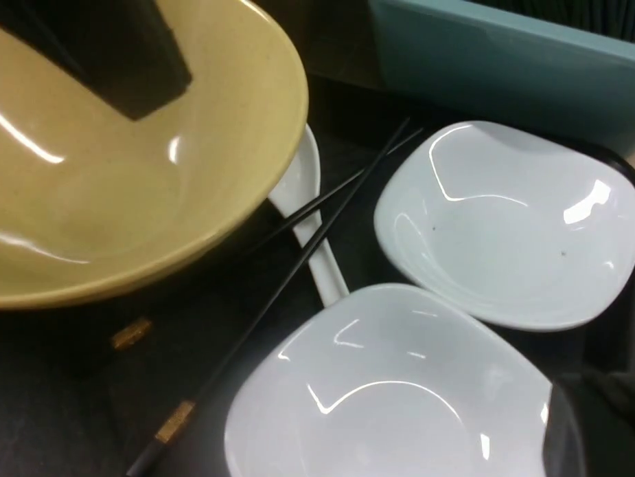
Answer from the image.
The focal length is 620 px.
### The bowl at (508, 218) width?
13.5 cm.

### Which object lies further away from the lens, the plate at (392, 401) or the spoon?
The spoon.

